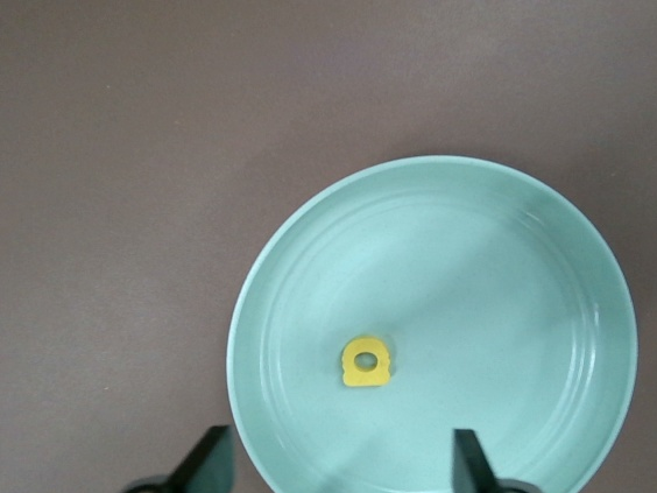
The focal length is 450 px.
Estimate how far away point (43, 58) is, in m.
0.209
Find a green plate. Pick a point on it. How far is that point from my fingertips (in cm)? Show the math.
Where the fingertips would meet: at (346, 445), depth ≈ 16.4 cm
Green plate: at (451, 259), depth ≈ 22.9 cm
Forward = object depth − fingertip depth = 22.9 − 16.4 = 6.5 cm
Right of the fingertips ≈ 4.9 cm
Down from the fingertips ≈ -7.1 cm
Straight-line distance = √(forward² + right² + down²) = √(6.5² + 4.9² + (-7.1)²) = 10.8 cm
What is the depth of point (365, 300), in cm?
22.9
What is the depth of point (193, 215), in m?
0.223
